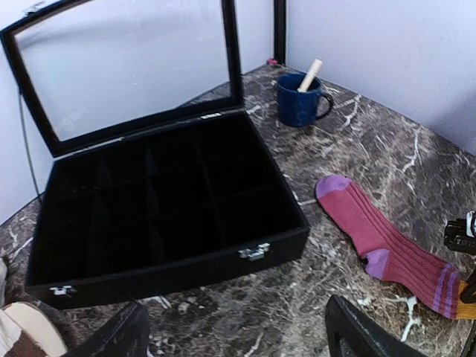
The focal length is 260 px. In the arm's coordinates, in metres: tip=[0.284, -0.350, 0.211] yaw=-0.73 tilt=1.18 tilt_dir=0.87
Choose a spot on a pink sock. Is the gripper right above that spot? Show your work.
Pink sock: at (397, 260)
Going straight down, the gripper lands at: (247, 353)
Gap right in the image ≈ 0.206 m
Gap up in the image ≈ 0.091 m
Image right, in the arm's axes = (cos(yaw), sin(yaw)) = (cos(-0.73), sin(-0.73)) = (0.745, -0.667)
Image up, in the arm's axes = (-sin(yaw), cos(yaw)) = (0.667, 0.745)
Move = gap right × image right + gap up × image up = 0.206 × (0.745, -0.667) + 0.091 × (0.667, 0.745) = (0.214, -0.070) m
Goal = tip + move = (0.284, -0.350) + (0.214, -0.070) = (0.498, -0.420) m
Distance to move = √(0.214² + (-0.070)²) = 0.225 m
Lined up (within 0.02 m)? 0.225 ≥ 0.02, so no
